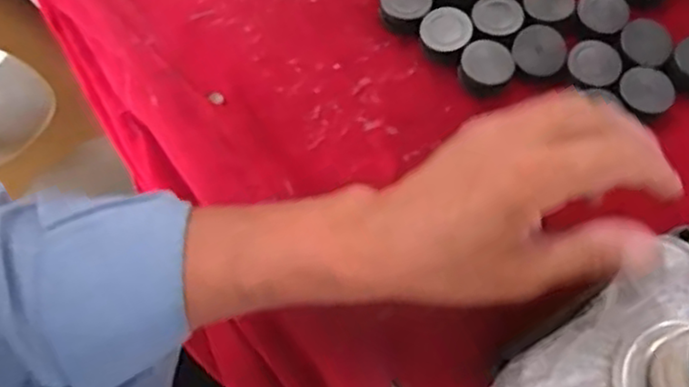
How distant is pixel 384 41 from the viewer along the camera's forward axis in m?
0.439

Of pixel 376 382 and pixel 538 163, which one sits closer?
pixel 538 163

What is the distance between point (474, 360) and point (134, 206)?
0.624ft

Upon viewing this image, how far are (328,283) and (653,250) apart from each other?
14.5 cm

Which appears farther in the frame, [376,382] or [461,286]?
[376,382]

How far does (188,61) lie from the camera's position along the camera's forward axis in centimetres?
44.9

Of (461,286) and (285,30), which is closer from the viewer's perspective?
(461,286)

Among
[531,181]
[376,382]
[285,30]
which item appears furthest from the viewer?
[285,30]

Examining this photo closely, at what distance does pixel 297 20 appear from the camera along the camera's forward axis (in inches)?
17.92

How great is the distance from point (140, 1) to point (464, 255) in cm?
29.8

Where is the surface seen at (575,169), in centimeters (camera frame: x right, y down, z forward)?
(9.7, -1.0, 27.3)

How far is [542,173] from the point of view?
275 mm

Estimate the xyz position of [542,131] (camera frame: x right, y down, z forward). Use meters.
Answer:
(0.087, -0.027, 0.287)

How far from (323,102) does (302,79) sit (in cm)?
2.1

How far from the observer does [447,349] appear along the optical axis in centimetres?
36.6

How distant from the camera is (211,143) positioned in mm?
430

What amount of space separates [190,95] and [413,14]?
14.9cm

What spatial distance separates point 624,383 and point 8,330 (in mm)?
280

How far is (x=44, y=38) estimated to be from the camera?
0.917 m

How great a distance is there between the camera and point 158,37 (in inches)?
17.90

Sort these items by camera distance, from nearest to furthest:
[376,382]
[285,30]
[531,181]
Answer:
[531,181], [376,382], [285,30]

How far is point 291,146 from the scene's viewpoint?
0.418m

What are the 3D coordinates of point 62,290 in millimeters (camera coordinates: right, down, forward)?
(-125, 43, 333)
